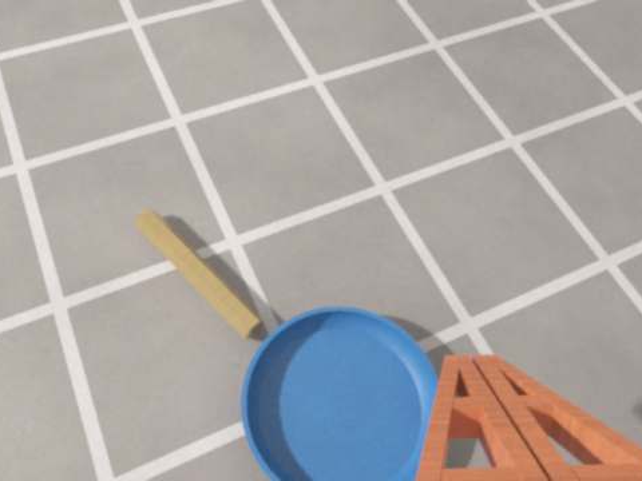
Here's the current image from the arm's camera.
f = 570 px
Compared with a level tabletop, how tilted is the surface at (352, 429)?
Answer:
0 degrees.
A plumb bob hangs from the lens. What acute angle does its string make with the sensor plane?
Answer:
60 degrees.
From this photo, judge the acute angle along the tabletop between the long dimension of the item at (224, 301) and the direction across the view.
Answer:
45 degrees.
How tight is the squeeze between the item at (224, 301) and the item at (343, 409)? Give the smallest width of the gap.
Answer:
0.5cm.
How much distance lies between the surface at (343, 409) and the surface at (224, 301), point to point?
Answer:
4.6cm.
